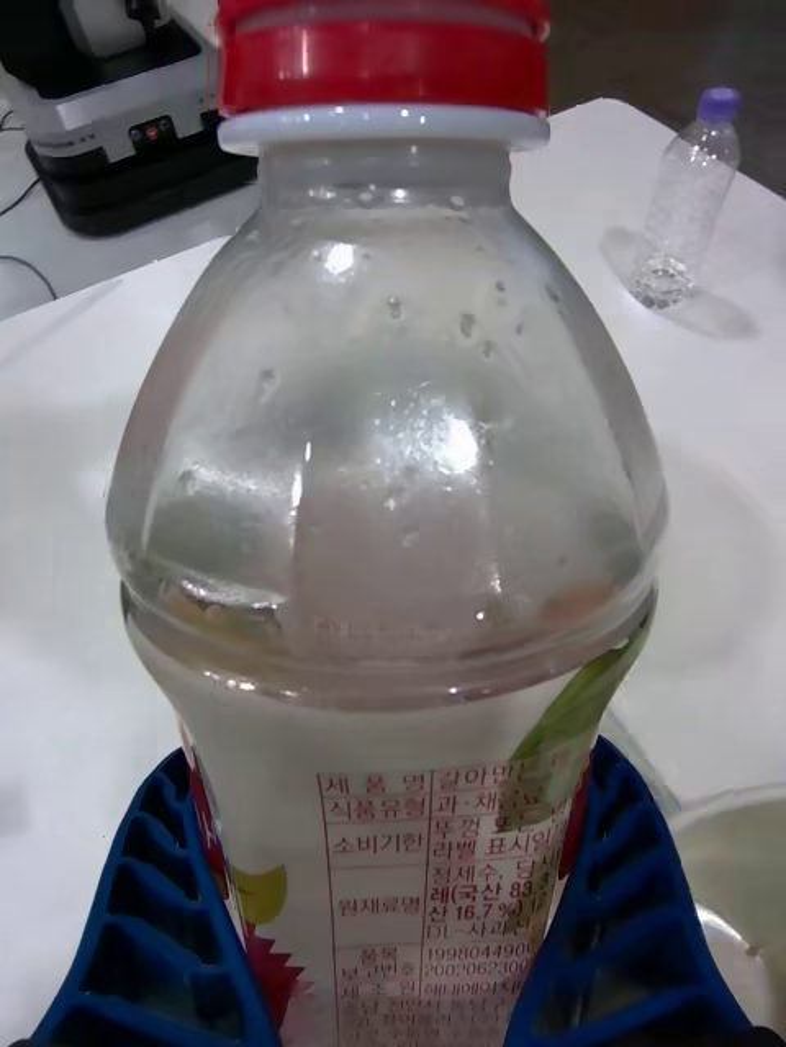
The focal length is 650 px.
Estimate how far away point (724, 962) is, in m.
0.393
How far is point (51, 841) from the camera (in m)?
0.453
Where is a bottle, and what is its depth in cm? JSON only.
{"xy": [696, 172], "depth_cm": 58.1}
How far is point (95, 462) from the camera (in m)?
0.636
